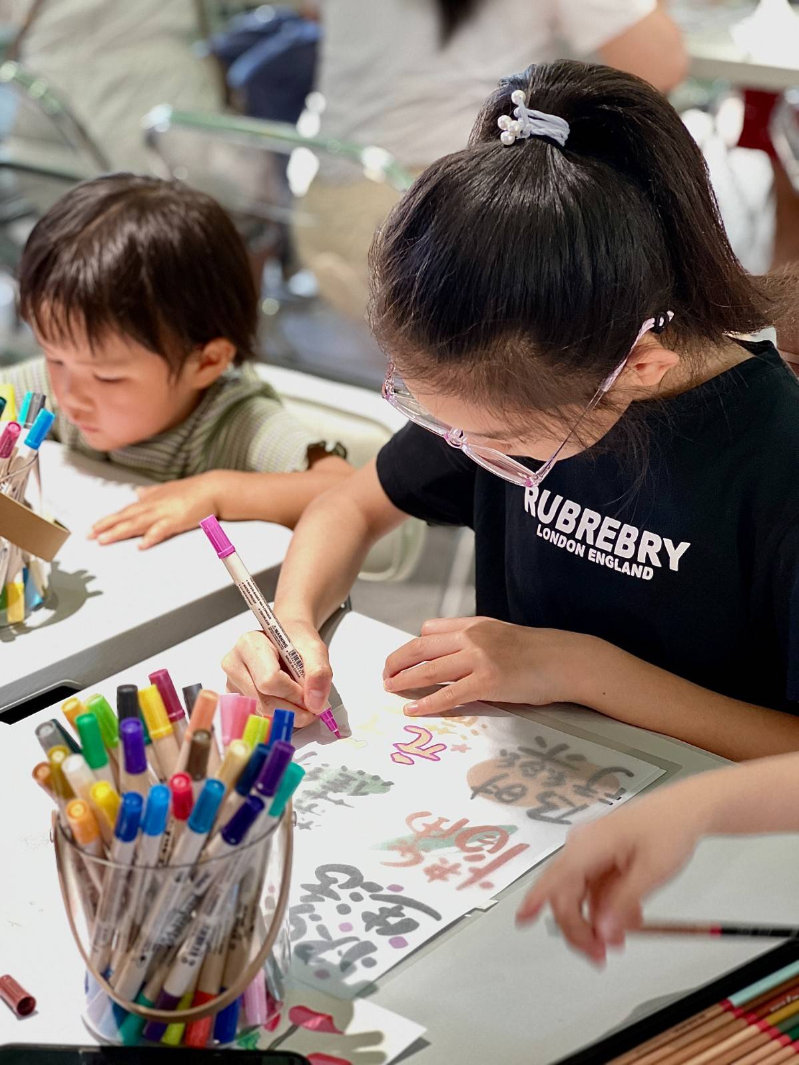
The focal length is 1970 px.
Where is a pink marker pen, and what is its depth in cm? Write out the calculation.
Position in the image: (260, 610)
Edges: (205, 518), (339, 737)
Size in pixels = sqrt((339 - 205)^2 + (737 - 518)^2) = 257 px
Actual size ≈ 13.9 cm
Distance from the camera = focal length * actual size / size in pixels = 1970 * 13.9 / 257 = 106.5 cm
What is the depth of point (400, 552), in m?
1.552
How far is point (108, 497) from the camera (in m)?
1.392
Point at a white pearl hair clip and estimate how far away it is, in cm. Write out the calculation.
Position in the image: (531, 122)
Edges: (500, 116), (568, 131)
Size in pixels = sqrt((568 - 500)^2 + (131 - 116)^2) = 70 px
Actual size ≈ 3.5 cm
Distance from the camera = focal length * actual size / size in pixels = 1970 * 3.5 / 70 = 98.5 cm
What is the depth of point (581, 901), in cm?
85.6
